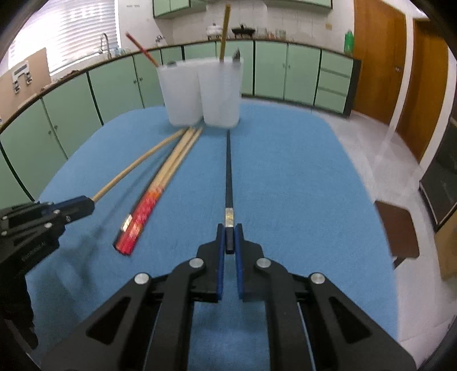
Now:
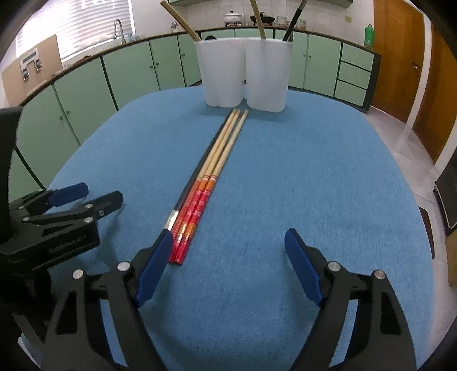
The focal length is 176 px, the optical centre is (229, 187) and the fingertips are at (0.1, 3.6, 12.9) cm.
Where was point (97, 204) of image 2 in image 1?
[65, 210]
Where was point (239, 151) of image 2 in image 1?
[189, 164]
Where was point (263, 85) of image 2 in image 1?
[216, 104]
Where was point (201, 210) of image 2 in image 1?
[148, 215]
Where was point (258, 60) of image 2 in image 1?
[210, 82]
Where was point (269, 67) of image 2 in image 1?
[219, 88]
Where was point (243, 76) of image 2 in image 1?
[199, 97]
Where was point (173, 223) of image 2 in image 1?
[128, 225]
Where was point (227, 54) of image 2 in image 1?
[184, 78]
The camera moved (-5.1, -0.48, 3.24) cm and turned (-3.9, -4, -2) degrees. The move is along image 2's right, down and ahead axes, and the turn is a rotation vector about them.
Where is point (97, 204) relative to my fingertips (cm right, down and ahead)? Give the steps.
In image 1: (65, 210)
Lens distortion: too large to triangulate
Depth by eye ≈ 11.5 cm
Right of the camera ≈ -10.9 cm
Down from the camera ≈ 1.4 cm
From the fingertips = (right, down, depth) - fingertips = (-10.9, 1.4, 11.5) - (0.1, 3.6, 12.9) = (-11.0, -2.2, -1.4) cm
Would the fingertips close on that exact spot? no
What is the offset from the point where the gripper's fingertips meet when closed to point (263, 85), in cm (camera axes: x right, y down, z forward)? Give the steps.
In image 1: (216, 104)
Lens distortion: too large to triangulate
Depth by eye ≈ 23.5 cm
Right of the camera ≈ 5.2 cm
Down from the camera ≈ -15.7 cm
From the fingertips = (right, down, depth) - fingertips = (5.2, -15.7, 23.5) - (0.1, 3.6, 12.9) = (5.1, -19.3, 10.6) cm
Would the fingertips close on that exact spot? no
